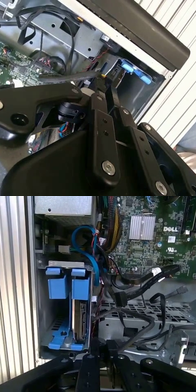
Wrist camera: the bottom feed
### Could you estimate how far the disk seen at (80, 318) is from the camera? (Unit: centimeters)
Its depth is about 21.9 centimeters.

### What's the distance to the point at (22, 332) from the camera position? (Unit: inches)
Roughly 15.5 inches from the viewpoint.

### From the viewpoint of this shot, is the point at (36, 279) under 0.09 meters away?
no

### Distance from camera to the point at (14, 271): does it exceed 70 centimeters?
no

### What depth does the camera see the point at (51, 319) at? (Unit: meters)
The depth is 0.274 meters.

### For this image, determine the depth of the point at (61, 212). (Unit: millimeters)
172 millimeters.

